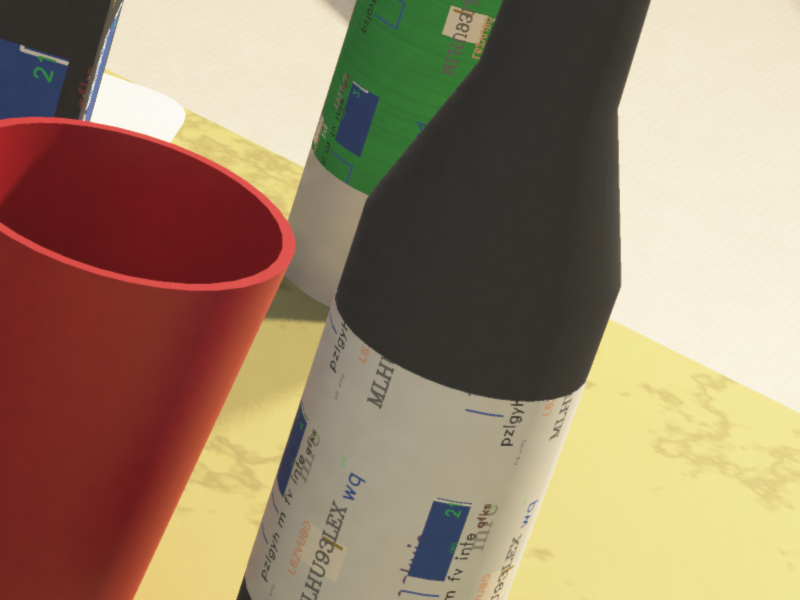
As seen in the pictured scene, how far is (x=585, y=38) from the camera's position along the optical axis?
2.108 ft

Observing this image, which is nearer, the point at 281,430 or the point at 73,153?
the point at 73,153

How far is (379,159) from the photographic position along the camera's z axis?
0.93m

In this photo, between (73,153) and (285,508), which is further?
(73,153)

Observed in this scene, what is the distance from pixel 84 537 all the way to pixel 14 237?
80 millimetres

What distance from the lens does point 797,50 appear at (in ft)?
12.30

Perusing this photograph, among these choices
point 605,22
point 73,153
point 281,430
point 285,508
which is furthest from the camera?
point 281,430

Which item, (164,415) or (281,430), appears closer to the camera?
(164,415)

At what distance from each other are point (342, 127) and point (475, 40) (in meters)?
0.05

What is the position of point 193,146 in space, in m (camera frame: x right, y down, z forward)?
(-0.070, -0.052, 1.032)

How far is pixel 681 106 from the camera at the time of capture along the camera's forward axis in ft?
11.31

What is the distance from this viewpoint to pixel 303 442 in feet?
2.26

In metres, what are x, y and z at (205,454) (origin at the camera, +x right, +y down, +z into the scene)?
(-0.054, 0.043, 0.845)

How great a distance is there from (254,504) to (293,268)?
5.75 inches

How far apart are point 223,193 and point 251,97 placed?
7.717 feet

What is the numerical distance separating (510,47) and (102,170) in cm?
14.4

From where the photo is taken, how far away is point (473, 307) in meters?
0.65

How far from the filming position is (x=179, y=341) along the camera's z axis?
2.275 ft

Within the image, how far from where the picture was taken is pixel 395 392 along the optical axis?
0.67 metres

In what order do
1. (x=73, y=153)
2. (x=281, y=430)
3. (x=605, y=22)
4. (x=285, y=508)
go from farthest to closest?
(x=281, y=430) → (x=73, y=153) → (x=285, y=508) → (x=605, y=22)

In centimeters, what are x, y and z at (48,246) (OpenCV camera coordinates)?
(-8.7, -1.3, 75.7)

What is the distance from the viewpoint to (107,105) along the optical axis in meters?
1.04

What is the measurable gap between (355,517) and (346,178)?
273 mm
